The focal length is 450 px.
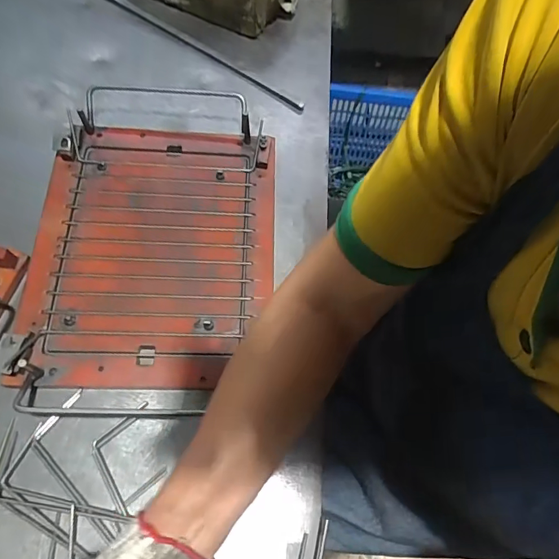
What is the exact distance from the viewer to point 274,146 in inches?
21.09

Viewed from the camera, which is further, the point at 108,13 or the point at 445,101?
the point at 108,13

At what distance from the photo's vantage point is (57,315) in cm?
43.6

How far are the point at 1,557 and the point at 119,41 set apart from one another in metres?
0.582

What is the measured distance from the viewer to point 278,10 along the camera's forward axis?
644mm

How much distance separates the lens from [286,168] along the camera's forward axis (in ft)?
1.762

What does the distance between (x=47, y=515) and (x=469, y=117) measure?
42.6 centimetres

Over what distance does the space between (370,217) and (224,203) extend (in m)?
0.271

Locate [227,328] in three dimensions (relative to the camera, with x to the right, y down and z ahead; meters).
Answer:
(-0.052, 0.048, 0.442)

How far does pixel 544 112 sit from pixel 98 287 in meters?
0.399

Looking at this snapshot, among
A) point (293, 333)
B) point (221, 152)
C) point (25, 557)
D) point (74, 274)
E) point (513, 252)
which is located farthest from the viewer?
point (221, 152)

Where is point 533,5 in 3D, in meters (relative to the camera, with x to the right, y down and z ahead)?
(0.109, -0.117, 0.194)

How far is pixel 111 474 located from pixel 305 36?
0.604 m

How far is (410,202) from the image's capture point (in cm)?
24.2

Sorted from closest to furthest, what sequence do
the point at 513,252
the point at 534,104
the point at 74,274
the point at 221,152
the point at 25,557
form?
1. the point at 534,104
2. the point at 513,252
3. the point at 25,557
4. the point at 74,274
5. the point at 221,152

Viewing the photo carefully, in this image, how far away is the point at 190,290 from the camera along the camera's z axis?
0.455 metres

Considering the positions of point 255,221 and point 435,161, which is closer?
point 435,161

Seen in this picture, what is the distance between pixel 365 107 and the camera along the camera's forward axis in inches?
47.75

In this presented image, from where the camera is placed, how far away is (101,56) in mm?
597

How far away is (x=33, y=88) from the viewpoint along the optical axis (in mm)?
573

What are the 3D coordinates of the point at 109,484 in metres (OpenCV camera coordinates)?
(-0.147, 0.178, 0.385)

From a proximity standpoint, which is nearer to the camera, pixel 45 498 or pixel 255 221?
pixel 45 498

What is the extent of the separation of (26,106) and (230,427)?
0.516m
